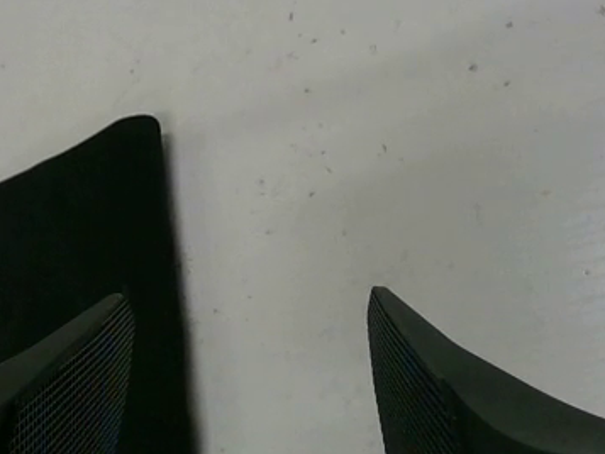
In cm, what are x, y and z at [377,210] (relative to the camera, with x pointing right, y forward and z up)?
(2.8, 25.5, 0.6)

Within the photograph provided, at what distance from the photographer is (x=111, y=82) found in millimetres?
364

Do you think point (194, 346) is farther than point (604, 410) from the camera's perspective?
Yes

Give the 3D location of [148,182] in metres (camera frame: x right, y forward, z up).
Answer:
(-0.075, 0.319, 0.022)

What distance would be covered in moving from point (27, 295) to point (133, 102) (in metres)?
0.118

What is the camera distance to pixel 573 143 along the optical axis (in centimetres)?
22.1

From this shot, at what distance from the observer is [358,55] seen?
0.276 meters

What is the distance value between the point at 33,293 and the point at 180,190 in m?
0.107

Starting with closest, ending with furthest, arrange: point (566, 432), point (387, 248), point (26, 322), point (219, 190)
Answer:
point (566, 432) → point (387, 248) → point (219, 190) → point (26, 322)

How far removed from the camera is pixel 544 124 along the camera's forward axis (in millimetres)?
227

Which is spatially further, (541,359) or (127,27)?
(127,27)

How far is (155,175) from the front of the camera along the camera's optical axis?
318 millimetres

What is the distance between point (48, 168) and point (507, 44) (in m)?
0.246

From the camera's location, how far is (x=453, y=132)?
0.245 meters

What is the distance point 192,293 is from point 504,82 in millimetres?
156

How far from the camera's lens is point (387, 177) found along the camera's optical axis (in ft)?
0.838

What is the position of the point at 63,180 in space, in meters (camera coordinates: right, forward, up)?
(-0.128, 0.351, 0.025)

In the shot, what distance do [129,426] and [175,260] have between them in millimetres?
76

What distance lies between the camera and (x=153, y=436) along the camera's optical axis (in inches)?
11.11

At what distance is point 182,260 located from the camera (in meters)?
0.303

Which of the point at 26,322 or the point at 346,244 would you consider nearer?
the point at 346,244

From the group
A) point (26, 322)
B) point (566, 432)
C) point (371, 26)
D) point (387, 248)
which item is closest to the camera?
point (566, 432)

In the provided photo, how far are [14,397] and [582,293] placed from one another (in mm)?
174
